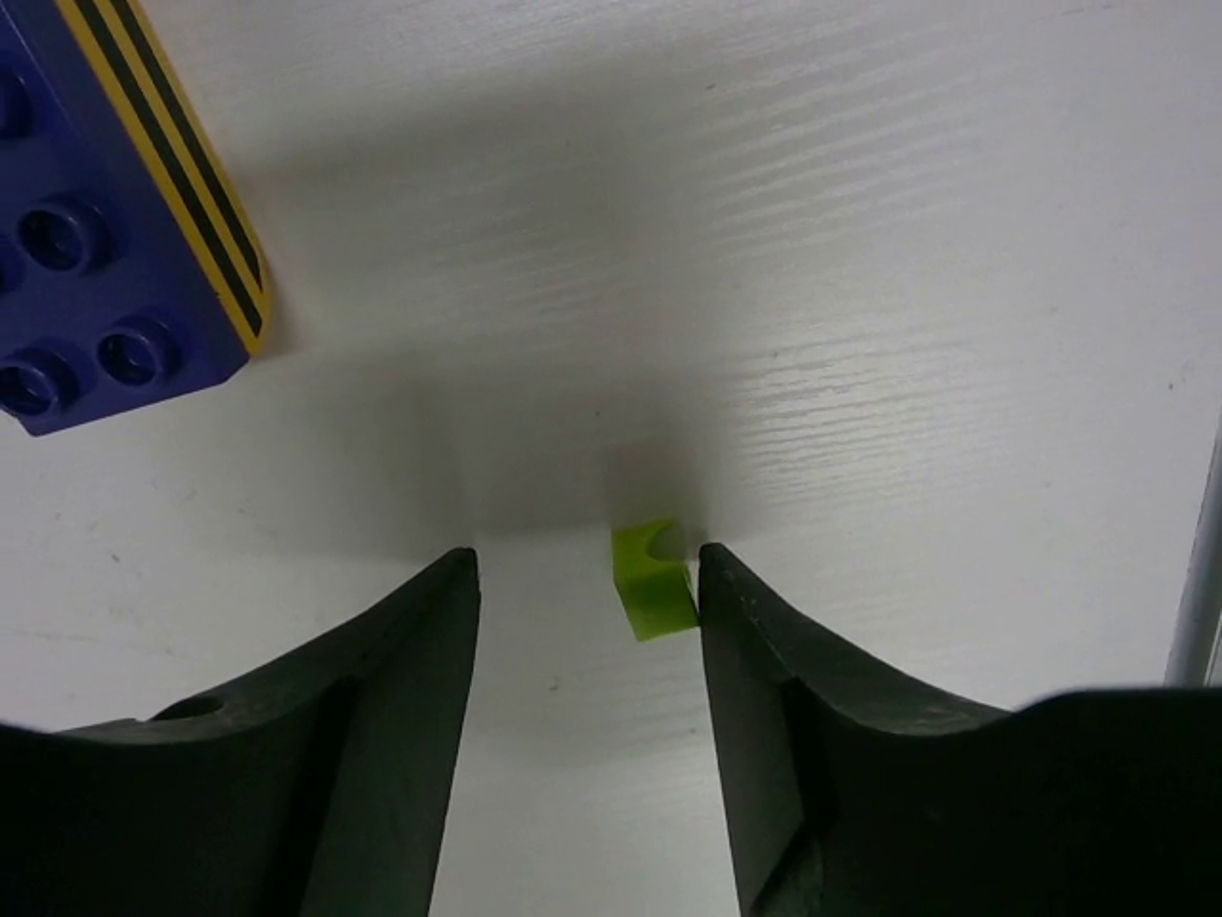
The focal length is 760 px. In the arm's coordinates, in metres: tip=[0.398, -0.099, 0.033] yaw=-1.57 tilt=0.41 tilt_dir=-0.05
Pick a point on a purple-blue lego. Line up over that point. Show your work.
Purple-blue lego: pixel (105, 211)
Spot straight below the gripper: (588, 548)
Error right in the picture ≈ -0.057 m
Error up in the picture ≈ 0.072 m
Picture right, in the arm's axes = (cos(yaw), sin(yaw)) = (cos(-1.57), sin(-1.57)) = (0.001, -1.000)
Picture up, in the arm's axes = (-sin(yaw), cos(yaw)) = (1.000, 0.001)
Move = error right × picture right + error up × picture up = -0.057 × (0.001, -1.000) + 0.072 × (1.000, 0.001) = (0.072, 0.057) m
Goal = tip + move = (0.398, -0.099) + (0.072, 0.057) = (0.470, -0.042) m
Length of the move = √(0.072² + 0.057²) = 0.092 m
Lined up before the move (within 0.02 m)? 0.092 ≥ 0.02, so no
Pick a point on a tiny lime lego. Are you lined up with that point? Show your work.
Tiny lime lego: pixel (652, 577)
Spot straight below the gripper: (588, 548)
Error right in the picture ≈ 0.012 m
Error up in the picture ≈ 0.000 m
Picture right, in the arm's axes = (cos(yaw), sin(yaw)) = (cos(-1.57), sin(-1.57)) = (0.001, -1.000)
Picture up, in the arm's axes = (-sin(yaw), cos(yaw)) = (1.000, 0.001)
Move = error right × picture right + error up × picture up = 0.012 × (0.001, -1.000) + 0.000 × (1.000, 0.001) = (0.000, -0.012) m
Goal = tip + move = (0.398, -0.099) + (0.000, -0.012) = (0.398, -0.111) m
Length of the move = √(0.000² + (-0.012)²) = 0.012 m
Lined up (within 0.02 m)? 0.012 < 0.02, so yes
